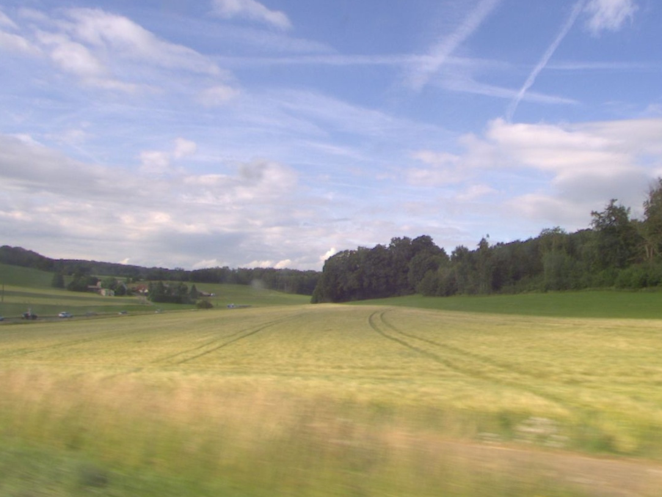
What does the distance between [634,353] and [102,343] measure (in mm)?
43425

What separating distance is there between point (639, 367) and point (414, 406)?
10583 millimetres

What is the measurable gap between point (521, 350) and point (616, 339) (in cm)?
698

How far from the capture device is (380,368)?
2452cm

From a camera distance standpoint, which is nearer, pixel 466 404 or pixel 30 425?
pixel 30 425

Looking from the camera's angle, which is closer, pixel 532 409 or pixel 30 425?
pixel 30 425

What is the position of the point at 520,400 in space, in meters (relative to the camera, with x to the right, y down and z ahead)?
(4.11, 3.15, 12.45)

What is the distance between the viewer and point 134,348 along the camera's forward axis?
148ft

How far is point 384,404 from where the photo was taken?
13.9 m

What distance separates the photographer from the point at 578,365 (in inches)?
841

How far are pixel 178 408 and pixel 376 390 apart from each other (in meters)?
8.35

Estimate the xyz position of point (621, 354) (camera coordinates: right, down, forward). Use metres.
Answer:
(11.82, 4.10, 22.96)

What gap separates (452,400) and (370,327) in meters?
50.6

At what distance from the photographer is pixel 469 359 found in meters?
25.3

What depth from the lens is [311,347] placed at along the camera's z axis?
3894 cm

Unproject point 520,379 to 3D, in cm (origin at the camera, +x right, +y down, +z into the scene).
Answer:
(593, 392, 1797)

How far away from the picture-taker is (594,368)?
1965cm

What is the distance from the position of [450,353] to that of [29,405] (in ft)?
74.2

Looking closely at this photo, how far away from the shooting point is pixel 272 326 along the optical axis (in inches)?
2930

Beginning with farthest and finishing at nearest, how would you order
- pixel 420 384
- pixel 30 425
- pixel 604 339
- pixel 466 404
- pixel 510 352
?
1. pixel 604 339
2. pixel 510 352
3. pixel 420 384
4. pixel 466 404
5. pixel 30 425

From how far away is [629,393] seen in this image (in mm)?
13317

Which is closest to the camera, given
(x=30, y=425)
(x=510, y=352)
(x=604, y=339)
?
(x=30, y=425)

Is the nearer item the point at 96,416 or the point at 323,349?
the point at 96,416
